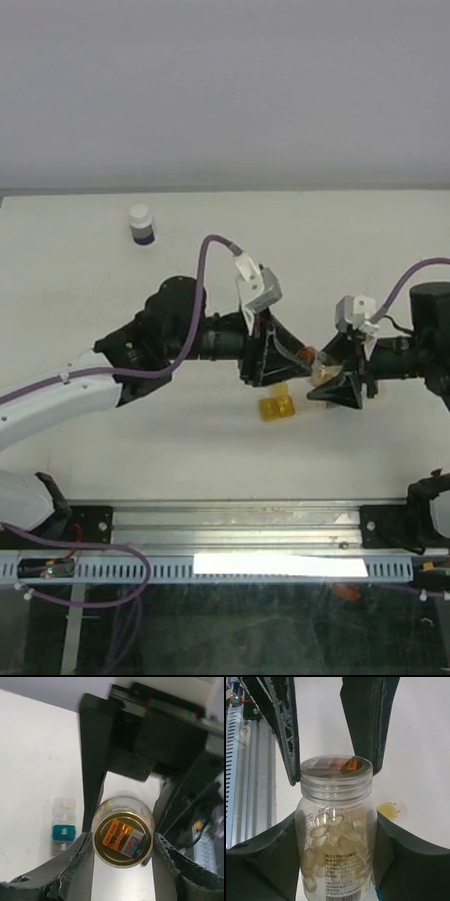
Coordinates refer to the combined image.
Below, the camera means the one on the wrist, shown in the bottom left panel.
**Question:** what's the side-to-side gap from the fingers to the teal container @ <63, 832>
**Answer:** Left: 0.106 m

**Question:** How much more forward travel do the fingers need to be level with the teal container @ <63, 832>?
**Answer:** 0.129 m

